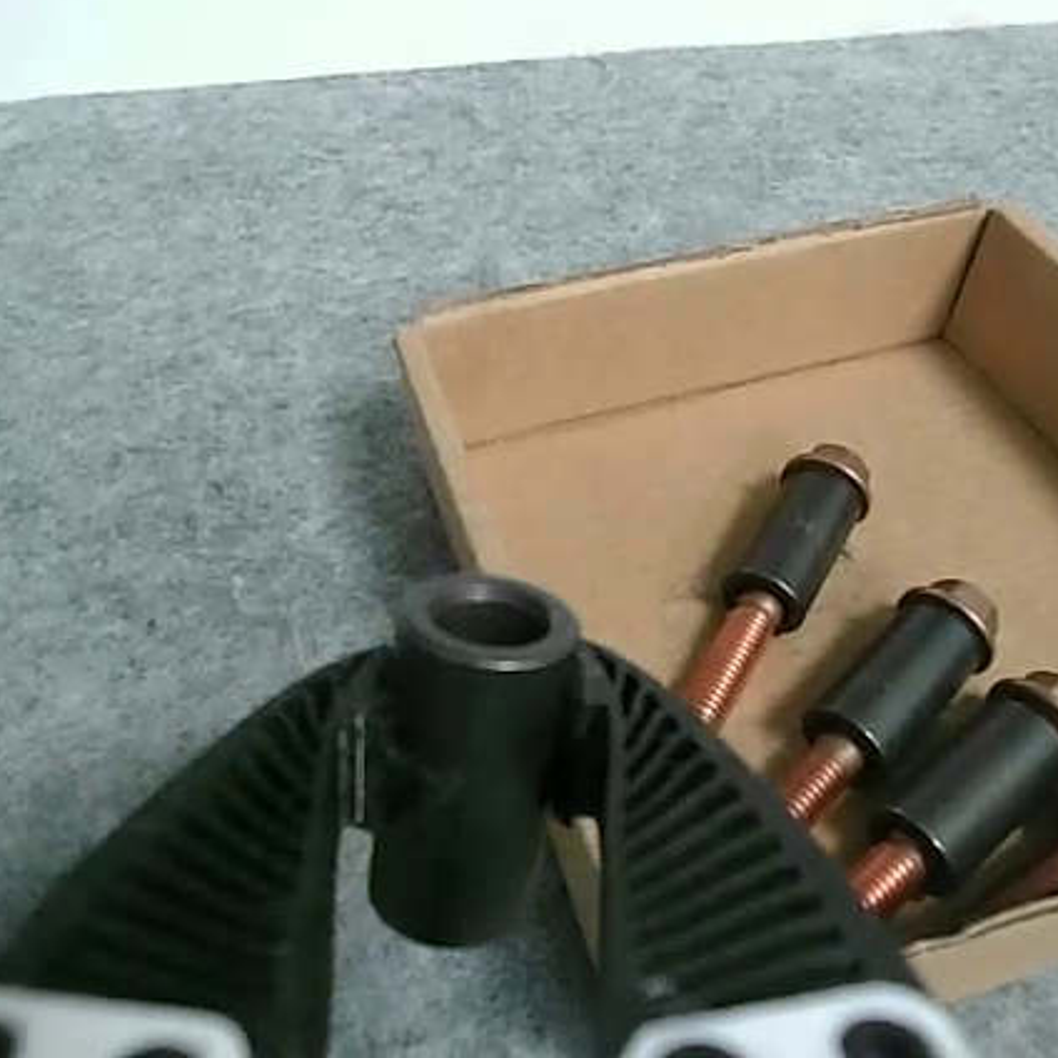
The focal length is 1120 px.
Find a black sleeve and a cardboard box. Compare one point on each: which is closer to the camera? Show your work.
Black sleeve: pixel (467, 739), depth ≈ 10.7 cm
Cardboard box: pixel (682, 305), depth ≈ 26.4 cm
Depths: 10.7 < 26.4
Closer: black sleeve
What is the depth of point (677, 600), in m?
0.237
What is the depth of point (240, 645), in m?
0.232
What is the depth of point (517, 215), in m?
0.349
